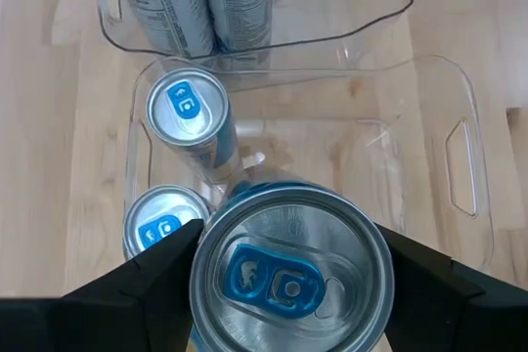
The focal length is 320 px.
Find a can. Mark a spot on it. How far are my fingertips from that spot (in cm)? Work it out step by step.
Where the fingertips would meet: pixel (288, 234), depth ~ 11.0 cm
Can: pixel (190, 116), depth ~ 19.7 cm
Ahead = object depth - fingertip depth = 19.7 - 11.0 = 8.7 cm
Right of the fingertips ~ -5.3 cm
Down from the fingertips ~ -5.8 cm
Straight-line distance = sqrt(ahead**2 + right**2 + down**2) = sqrt(8.7**2 + (-5.3)**2 + (-5.8)**2) = 11.7 cm
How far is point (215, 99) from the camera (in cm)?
20.0
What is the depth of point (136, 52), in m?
0.361
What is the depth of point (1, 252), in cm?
31.4
